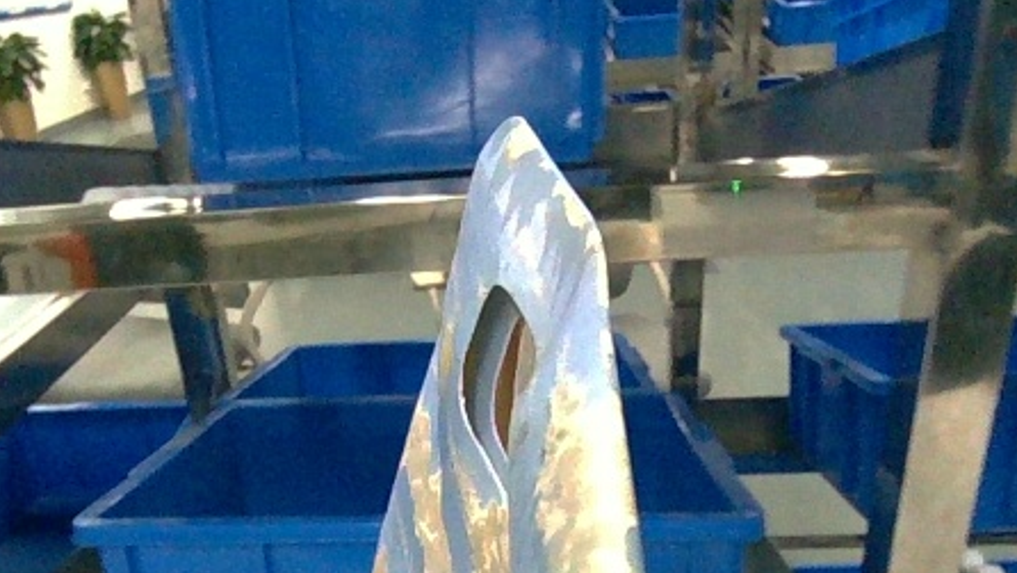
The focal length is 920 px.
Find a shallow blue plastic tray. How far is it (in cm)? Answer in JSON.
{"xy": [397, 26], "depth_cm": 67.7}
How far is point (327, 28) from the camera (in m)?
0.68
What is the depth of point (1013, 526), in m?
0.93
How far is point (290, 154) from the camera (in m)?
0.72
